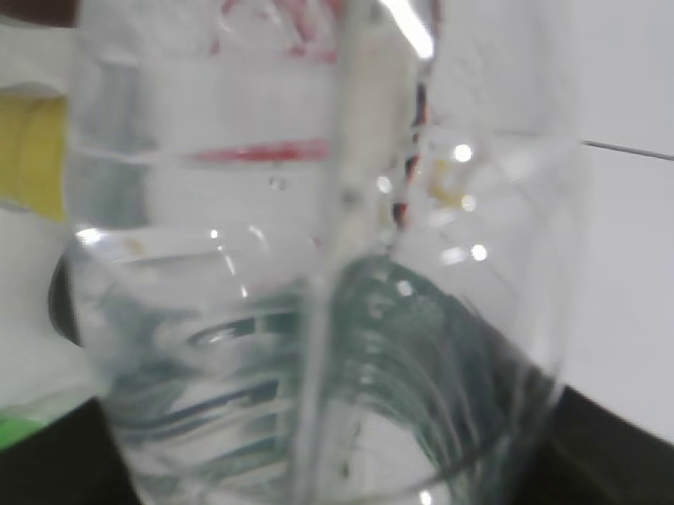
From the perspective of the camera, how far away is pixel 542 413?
0.243ft

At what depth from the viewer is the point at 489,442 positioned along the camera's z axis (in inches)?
3.31

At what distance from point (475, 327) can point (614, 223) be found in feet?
1.311

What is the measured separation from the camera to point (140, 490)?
2.66 inches

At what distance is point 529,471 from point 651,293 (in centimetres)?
44.3

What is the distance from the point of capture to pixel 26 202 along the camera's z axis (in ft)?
0.686

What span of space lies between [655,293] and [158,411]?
465 millimetres

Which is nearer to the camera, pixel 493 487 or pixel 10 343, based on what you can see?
pixel 493 487

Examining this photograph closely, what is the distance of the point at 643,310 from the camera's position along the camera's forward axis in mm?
442

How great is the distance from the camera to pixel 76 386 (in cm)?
33.1

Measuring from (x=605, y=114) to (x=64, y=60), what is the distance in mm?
406

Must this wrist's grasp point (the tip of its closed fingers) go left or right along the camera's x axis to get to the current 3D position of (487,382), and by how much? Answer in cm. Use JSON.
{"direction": "right", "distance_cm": 2.6}

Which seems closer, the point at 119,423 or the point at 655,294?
the point at 119,423

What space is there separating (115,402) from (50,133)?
0.162 m

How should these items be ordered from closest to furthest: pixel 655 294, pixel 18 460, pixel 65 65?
pixel 18 460 → pixel 65 65 → pixel 655 294

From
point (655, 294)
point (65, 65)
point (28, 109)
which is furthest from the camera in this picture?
point (655, 294)

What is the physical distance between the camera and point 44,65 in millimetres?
264

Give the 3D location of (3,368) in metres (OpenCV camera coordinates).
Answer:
(-0.180, 0.073, 0.279)

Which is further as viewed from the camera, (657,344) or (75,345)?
(657,344)

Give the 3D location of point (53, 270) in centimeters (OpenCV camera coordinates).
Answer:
(-16.3, 2.1, 29.7)

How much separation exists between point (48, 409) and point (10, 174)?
0.173 meters

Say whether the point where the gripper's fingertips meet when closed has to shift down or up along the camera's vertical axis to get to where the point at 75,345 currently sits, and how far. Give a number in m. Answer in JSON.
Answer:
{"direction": "down", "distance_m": 0.045}

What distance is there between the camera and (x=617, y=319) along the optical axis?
1.472 ft

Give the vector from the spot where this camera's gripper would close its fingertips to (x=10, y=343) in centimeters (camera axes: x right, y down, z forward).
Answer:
(-17.4, 3.3, 15.7)

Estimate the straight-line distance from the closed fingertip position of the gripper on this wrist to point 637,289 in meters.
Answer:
0.411

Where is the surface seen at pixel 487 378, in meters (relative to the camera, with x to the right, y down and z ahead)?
(0.025, 0.024, 0.086)

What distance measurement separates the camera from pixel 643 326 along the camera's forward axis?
1.453 ft
